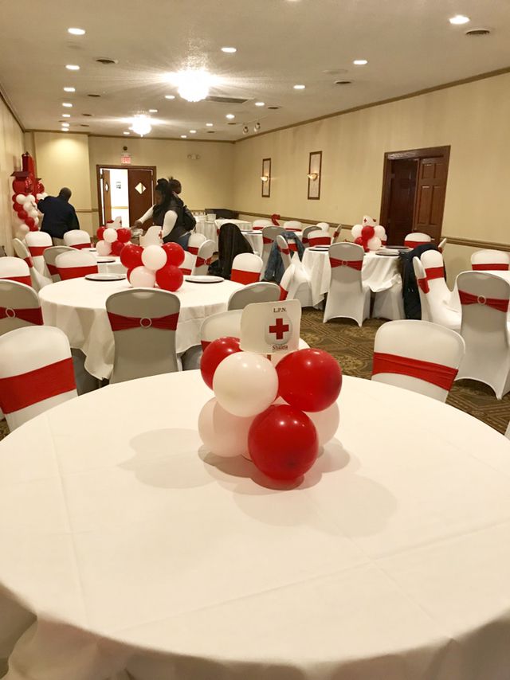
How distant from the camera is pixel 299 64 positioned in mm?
7188

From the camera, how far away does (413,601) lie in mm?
1037

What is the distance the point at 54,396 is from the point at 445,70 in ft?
23.2

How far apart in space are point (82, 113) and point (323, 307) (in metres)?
7.63

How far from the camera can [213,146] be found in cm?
1723

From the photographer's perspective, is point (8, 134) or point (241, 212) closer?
point (8, 134)

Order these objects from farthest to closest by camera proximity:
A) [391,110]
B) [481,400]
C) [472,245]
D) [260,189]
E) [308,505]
1. [260,189]
2. [391,110]
3. [472,245]
4. [481,400]
5. [308,505]

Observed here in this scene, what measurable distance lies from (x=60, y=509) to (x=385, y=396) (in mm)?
1198

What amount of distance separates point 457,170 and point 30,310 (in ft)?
22.1

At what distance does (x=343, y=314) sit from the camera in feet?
22.4

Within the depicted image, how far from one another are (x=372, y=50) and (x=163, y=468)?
6.32 metres

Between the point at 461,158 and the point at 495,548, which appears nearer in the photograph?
the point at 495,548

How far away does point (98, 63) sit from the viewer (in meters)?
7.37

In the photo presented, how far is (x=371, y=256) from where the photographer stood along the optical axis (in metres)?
6.84

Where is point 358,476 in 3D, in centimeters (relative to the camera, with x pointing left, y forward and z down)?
(-27, 148, 36)

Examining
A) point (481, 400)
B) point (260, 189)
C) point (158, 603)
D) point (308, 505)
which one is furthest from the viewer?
point (260, 189)

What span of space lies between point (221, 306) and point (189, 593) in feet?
9.09

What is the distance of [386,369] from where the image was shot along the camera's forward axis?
2541 mm

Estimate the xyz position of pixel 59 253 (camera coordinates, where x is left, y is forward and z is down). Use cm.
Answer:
(196, 566, -87)

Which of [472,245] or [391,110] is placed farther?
[391,110]

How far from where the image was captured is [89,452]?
1570mm

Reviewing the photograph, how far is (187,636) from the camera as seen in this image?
0.95m

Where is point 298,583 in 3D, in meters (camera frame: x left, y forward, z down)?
(-0.08, 1.08, 0.47)
